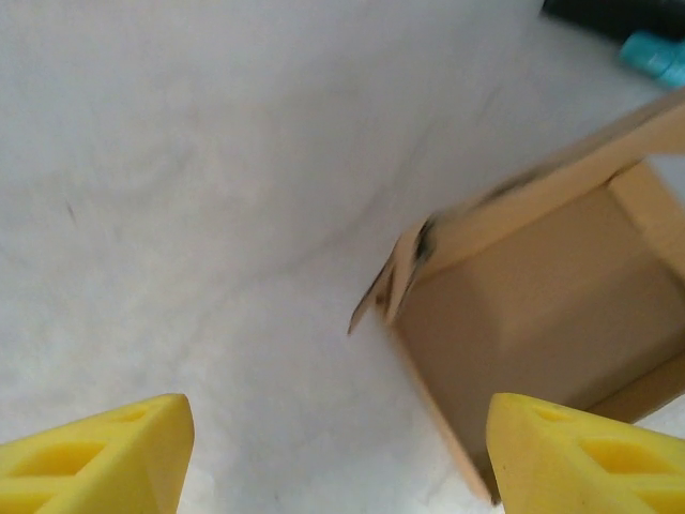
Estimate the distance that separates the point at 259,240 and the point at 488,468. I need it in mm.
approximately 231 mm

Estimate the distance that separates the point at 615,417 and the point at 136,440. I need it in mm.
approximately 330 mm

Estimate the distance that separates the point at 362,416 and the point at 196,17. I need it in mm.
approximately 352 mm

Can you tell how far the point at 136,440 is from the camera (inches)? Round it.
approximately 3 in

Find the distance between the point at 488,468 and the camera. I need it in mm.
approximately 290 mm

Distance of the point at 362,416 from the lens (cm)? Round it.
approximately 30 cm

